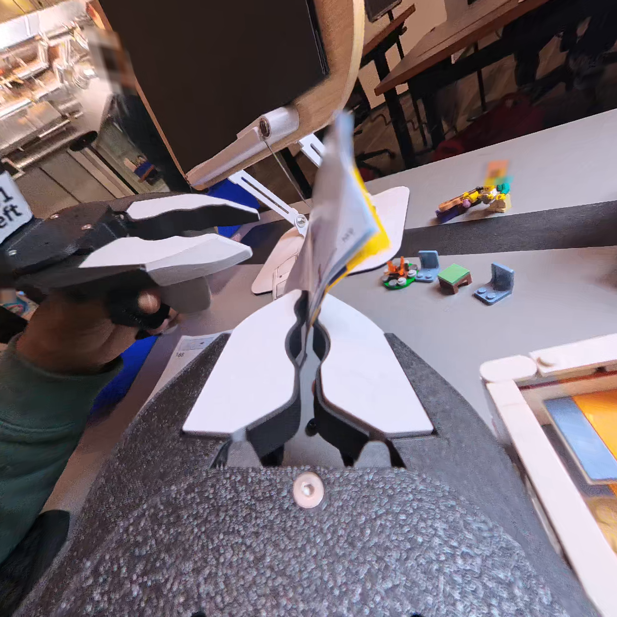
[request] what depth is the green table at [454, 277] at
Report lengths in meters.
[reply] 0.195 meters
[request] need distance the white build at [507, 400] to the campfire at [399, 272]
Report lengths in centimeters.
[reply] 16.8 centimeters
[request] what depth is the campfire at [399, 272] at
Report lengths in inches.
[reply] 9.3 inches
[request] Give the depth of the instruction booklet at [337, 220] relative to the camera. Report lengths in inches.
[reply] 3.2 inches
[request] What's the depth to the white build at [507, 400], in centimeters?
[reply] 8.2 centimeters
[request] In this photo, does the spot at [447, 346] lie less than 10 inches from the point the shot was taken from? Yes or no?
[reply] yes
